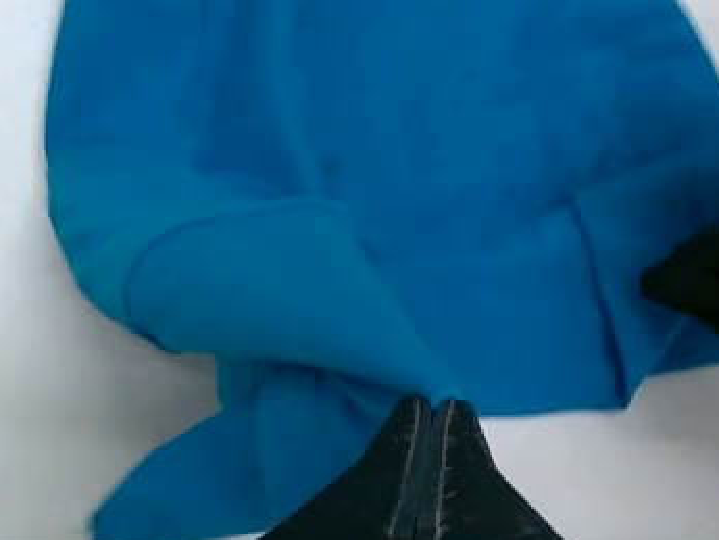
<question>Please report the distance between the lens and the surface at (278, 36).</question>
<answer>Around 0.373 m</answer>
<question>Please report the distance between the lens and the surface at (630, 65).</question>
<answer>Around 0.410 m</answer>
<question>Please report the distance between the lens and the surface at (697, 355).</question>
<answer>Around 0.402 m</answer>
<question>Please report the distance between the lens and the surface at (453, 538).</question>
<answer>Around 0.081 m</answer>
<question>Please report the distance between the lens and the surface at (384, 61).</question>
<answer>Around 0.383 m</answer>
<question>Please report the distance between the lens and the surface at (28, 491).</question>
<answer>Around 0.336 m</answer>
